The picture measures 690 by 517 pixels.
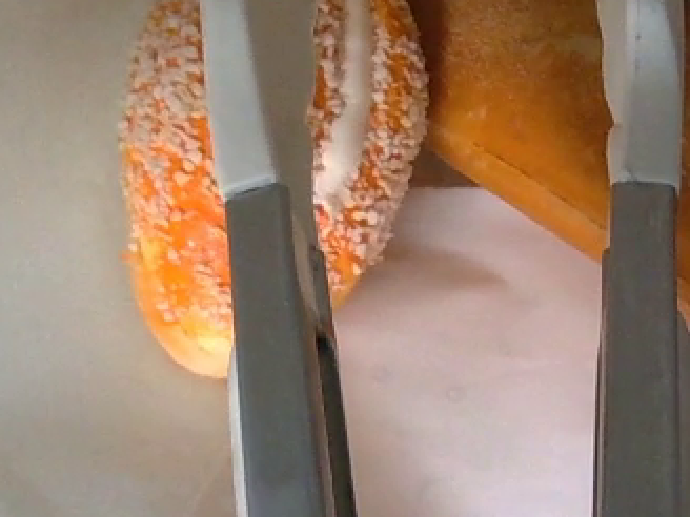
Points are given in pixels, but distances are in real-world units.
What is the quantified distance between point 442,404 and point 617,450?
152mm

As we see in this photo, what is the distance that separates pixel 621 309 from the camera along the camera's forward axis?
0.083 metres

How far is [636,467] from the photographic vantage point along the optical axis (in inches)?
3.02

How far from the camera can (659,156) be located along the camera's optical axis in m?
0.089

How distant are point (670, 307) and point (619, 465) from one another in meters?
0.018

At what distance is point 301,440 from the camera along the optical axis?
8.3 cm

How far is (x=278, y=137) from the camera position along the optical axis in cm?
9.5

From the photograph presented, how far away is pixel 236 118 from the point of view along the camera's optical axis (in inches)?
3.76

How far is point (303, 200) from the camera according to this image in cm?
9.4

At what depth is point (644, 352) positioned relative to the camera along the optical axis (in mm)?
81

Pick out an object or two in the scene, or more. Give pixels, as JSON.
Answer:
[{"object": "bun", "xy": [175, 171]}]

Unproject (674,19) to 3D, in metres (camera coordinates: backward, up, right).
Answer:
(-0.096, 0.028, 0.039)

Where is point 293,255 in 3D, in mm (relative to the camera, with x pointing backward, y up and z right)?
(-91, 0, -5)

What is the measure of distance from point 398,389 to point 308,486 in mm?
156
